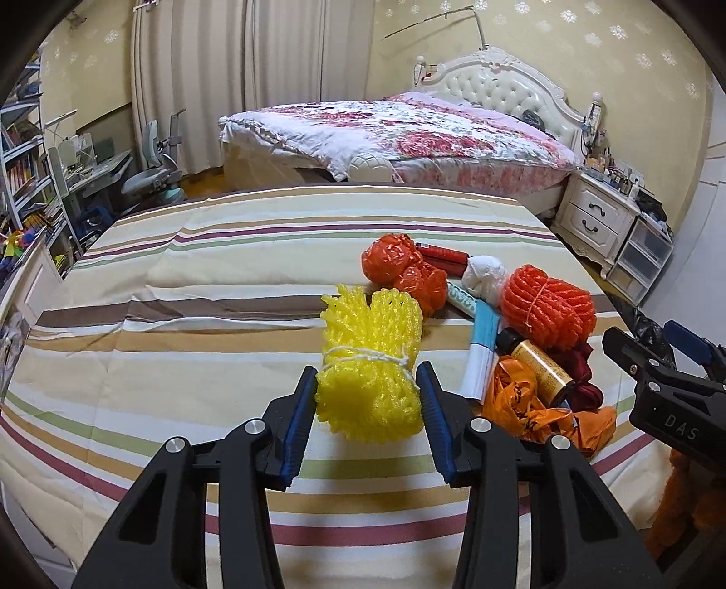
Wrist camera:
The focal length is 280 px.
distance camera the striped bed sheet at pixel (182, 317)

20.5 centimeters

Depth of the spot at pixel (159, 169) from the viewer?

145.4 centimeters

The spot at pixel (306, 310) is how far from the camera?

22.1 centimeters

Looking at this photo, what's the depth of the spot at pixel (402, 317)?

12.9 centimeters

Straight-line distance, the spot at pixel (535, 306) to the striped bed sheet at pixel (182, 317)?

28.3 centimeters

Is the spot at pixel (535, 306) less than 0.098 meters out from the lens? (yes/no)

no

